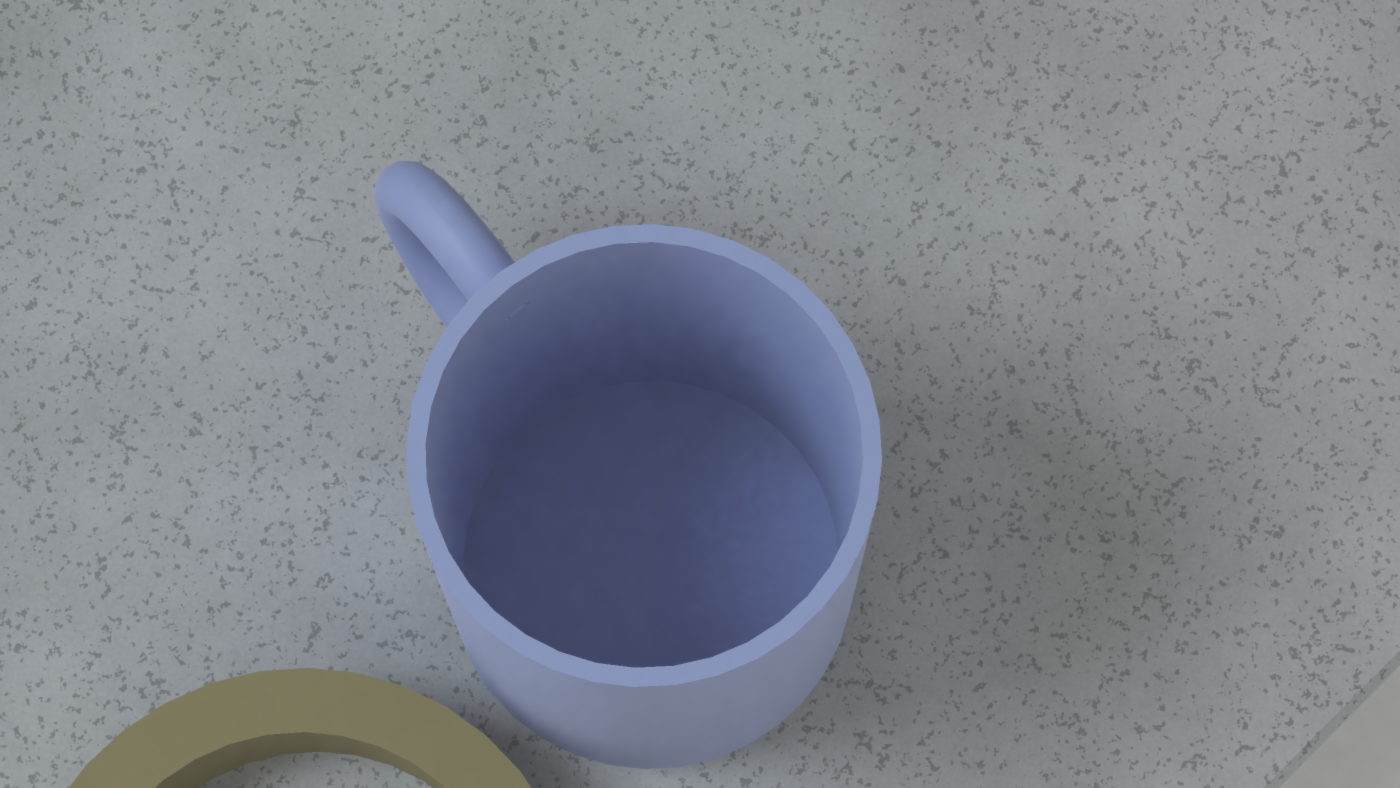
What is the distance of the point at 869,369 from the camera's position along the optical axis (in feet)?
2.011

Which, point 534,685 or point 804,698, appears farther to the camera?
point 804,698

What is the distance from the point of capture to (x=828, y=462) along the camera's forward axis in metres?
0.579

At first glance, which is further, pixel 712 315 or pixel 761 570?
pixel 761 570

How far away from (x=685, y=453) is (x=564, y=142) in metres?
0.066

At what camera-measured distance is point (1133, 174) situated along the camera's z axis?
0.623 metres

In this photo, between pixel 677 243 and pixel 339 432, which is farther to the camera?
pixel 339 432

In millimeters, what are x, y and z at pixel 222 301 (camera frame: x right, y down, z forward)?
(-90, -17, 616)

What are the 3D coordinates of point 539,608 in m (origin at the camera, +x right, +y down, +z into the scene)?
(-0.029, 0.039, 0.597)

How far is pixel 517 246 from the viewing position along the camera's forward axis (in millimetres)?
619

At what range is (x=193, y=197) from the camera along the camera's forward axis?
0.621 metres

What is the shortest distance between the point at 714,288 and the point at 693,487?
71 mm

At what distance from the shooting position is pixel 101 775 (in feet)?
1.868

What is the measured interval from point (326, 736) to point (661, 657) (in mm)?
63

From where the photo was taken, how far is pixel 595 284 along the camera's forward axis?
0.542 metres

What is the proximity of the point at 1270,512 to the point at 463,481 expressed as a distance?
15.1cm

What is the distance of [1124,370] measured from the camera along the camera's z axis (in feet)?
2.011

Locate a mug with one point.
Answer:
(634, 476)
